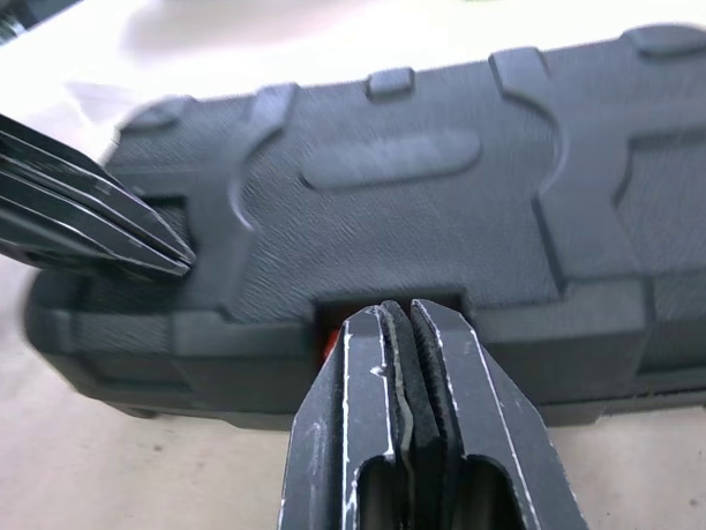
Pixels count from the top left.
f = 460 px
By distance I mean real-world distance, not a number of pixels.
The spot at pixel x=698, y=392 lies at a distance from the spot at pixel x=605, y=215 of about 2 inches.
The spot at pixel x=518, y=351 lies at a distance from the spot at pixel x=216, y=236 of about 3 inches.
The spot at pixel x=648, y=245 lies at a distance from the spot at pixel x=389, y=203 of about 2 inches.
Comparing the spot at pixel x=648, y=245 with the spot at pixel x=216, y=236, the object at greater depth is the spot at pixel x=216, y=236.
